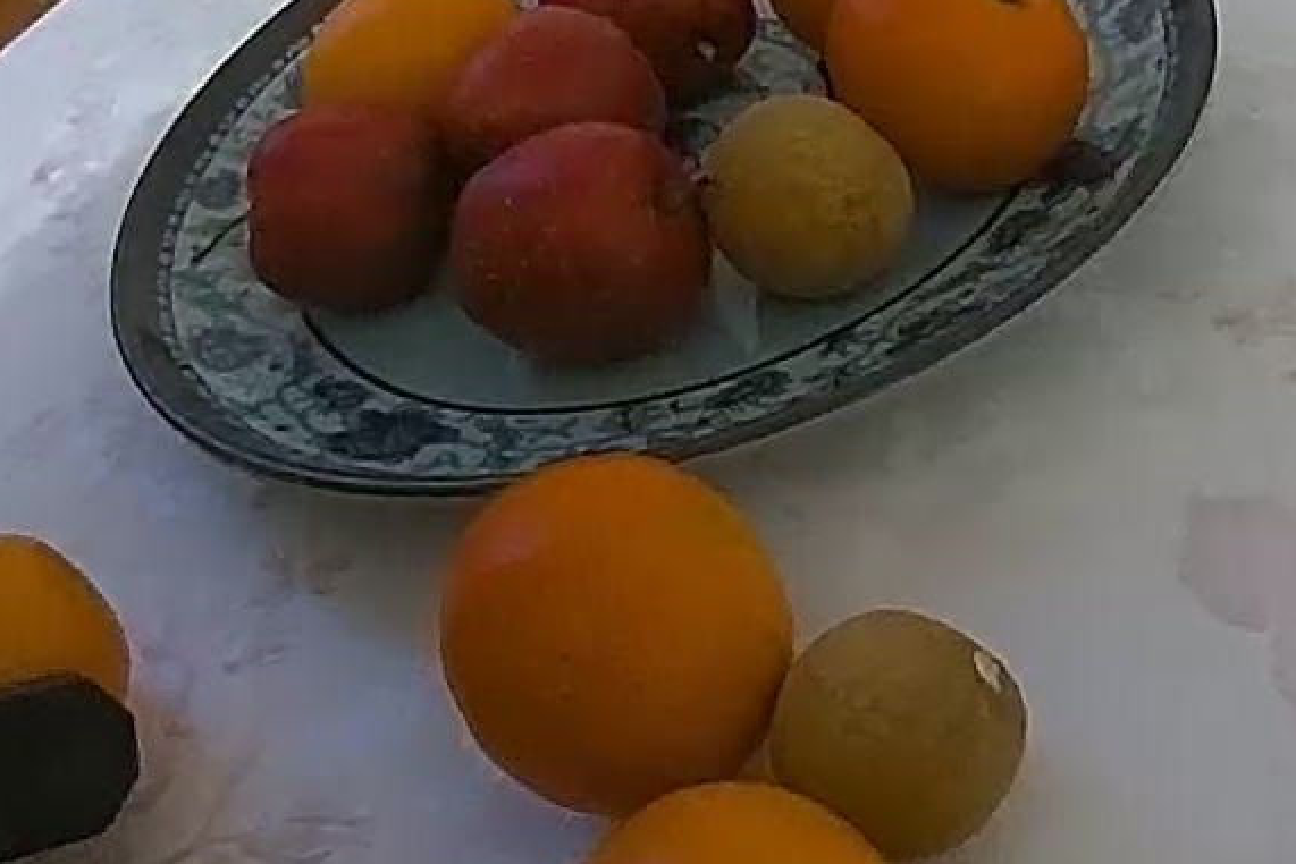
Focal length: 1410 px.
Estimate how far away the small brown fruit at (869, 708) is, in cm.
13.4
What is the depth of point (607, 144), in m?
0.167
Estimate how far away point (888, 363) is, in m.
0.161
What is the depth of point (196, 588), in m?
0.185
